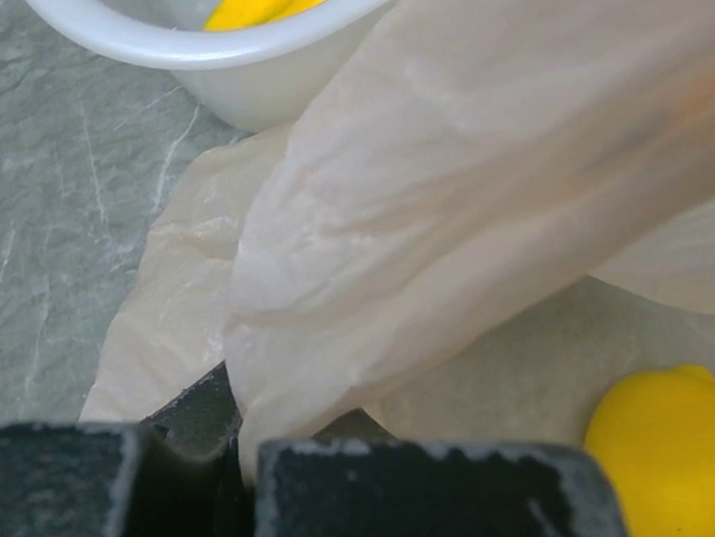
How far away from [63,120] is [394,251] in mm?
346

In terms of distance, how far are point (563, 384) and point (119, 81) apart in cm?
31.7

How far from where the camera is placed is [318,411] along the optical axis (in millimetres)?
84

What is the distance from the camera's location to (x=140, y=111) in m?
0.350

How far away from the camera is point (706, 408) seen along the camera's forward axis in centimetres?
26.5

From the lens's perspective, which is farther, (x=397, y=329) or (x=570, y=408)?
(x=570, y=408)

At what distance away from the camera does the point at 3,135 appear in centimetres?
35.3

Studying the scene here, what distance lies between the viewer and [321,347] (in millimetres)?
84

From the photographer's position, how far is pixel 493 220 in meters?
0.079

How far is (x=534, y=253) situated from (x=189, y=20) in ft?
1.132

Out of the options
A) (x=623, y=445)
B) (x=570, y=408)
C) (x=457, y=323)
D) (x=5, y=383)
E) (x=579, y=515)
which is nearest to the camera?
(x=579, y=515)

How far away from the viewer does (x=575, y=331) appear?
0.306m

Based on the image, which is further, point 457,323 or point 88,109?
point 88,109

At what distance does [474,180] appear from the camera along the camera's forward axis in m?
0.078

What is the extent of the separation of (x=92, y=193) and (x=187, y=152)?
0.065m

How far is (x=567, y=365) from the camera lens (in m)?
0.304

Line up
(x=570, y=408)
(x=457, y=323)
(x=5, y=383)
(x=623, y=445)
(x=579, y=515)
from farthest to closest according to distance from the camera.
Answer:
(x=5, y=383)
(x=570, y=408)
(x=623, y=445)
(x=457, y=323)
(x=579, y=515)

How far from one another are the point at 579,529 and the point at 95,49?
0.218 m

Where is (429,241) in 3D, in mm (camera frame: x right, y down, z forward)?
(10, -4, 81)

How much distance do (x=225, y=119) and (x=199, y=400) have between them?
0.261m

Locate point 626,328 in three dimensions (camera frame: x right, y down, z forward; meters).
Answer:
(0.134, 0.030, 0.302)

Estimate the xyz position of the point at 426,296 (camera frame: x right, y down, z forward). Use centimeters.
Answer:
(0.9, 0.4, 8.0)

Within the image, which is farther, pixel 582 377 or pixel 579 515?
pixel 582 377
